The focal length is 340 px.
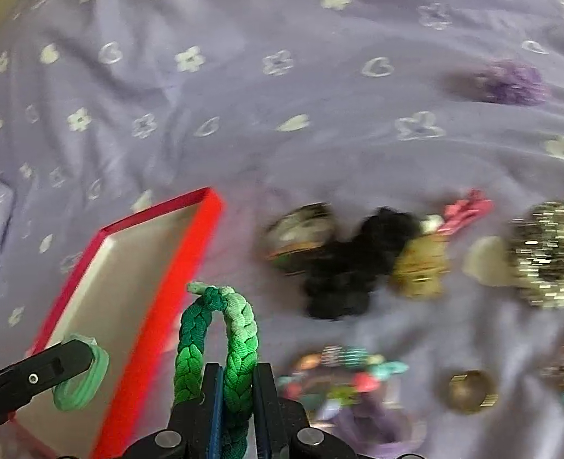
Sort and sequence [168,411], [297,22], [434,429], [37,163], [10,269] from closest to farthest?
[434,429]
[168,411]
[297,22]
[10,269]
[37,163]

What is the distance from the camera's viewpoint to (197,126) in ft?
1.55

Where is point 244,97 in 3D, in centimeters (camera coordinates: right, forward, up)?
(-4.9, 46.0, 19.3)

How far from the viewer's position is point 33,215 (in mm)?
590

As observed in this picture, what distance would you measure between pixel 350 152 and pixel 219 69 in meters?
0.29

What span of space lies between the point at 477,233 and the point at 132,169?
489 mm

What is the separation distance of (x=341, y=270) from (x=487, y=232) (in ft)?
0.35

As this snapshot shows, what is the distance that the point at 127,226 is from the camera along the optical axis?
0.41 meters

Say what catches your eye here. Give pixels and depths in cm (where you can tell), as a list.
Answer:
- sparkly silver band (552,253)
- pink clip (467,209): 20.5 cm
- gold ring (469,389)
- black scrunchie (353,267): 20.0 cm
- painted bangle (301,233)
- purple scrunchie (501,83)

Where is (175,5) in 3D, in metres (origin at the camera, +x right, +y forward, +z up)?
(-0.153, 0.444, 0.377)

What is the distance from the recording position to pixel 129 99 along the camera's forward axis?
50.7 centimetres

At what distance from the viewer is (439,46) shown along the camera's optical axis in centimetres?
36.3

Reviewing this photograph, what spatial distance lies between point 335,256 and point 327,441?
0.503ft

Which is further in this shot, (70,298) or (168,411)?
(70,298)

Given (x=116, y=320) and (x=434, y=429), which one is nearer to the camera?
(x=434, y=429)

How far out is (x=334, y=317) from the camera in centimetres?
19.4

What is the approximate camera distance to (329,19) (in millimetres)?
424

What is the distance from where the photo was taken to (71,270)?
414 mm
